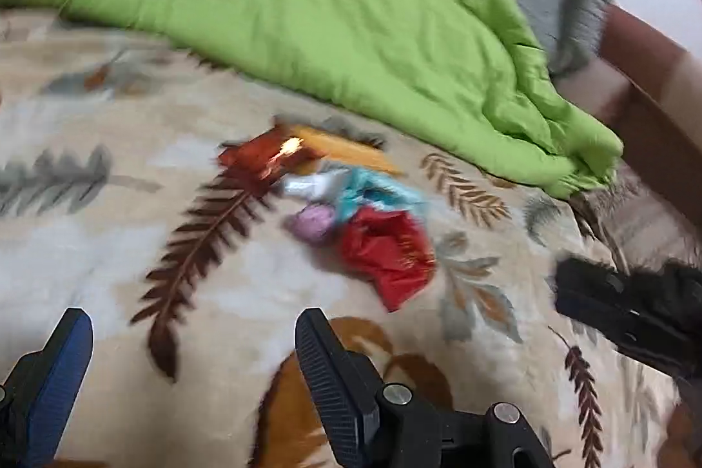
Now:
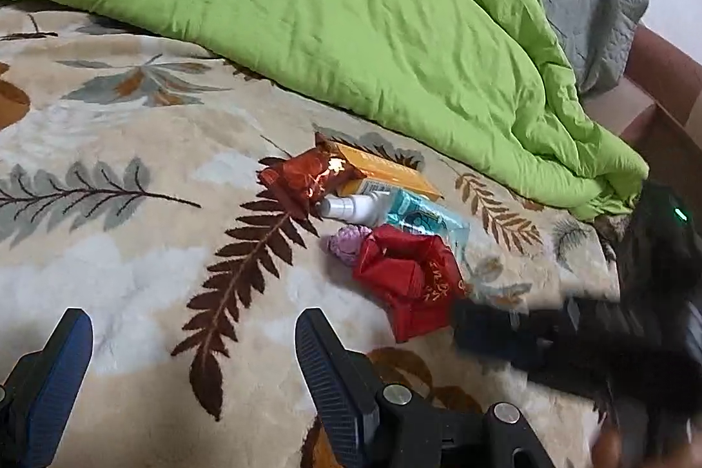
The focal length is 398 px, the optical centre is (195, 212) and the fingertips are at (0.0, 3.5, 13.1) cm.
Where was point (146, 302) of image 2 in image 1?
[105, 276]
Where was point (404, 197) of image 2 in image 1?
[361, 174]
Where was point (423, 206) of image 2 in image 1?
[380, 182]
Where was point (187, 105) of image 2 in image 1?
[151, 96]
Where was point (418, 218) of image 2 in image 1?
[375, 193]
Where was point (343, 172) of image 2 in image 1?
[300, 152]
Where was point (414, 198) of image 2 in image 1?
[372, 175]
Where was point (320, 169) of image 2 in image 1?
[276, 150]
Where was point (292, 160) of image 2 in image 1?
[249, 143]
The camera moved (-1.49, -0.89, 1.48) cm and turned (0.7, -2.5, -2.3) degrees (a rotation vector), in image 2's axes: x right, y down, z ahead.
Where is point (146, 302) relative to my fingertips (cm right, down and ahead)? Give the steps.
Match in image 1: (105, 276)
Lens distortion: small
With the camera's turn undone = (105, 276) rotated by (-0.7, 2.5, 2.3) degrees = (120, 277)
Disparity in x = 120 - 146 = -26 px
Pixels from centre = 120 - 195 = -75 px
Depth = (focal length * move right - pixels from centre * move ahead) / disparity = (398 * (-1.49) - (-75) * 1.48) / (-26) = (-593.02 - (-111)) / (-26) = -482.02 / (-26) = 18.5 cm
Right of the camera = (x - centre x) * depth / focal length = (146 - 195) * 18.5 / 398 = -2.3 cm
Down from the camera = (y - centre y) * depth / focal length = (302 - 212) * 18.5 / 398 = 4.2 cm
From the fingertips = (right, down, depth) - fingertips = (-2.3, 4.2, 18.5) - (0.0, 3.5, 13.1) = (-2.3, 0.7, 5.4) cm
Between the fingers? no
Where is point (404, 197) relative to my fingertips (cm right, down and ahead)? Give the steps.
Match in image 1: (361, 174)
Lens distortion: too large to triangulate
Depth by eye ~ 25.7 cm
Right of the camera ~ 15.0 cm
Down from the camera ~ -1.1 cm
From the fingertips = (right, down, depth) - fingertips = (15.0, -1.1, 25.7) - (0.0, 3.5, 13.1) = (15.0, -4.6, 12.6) cm
Between the fingers? no
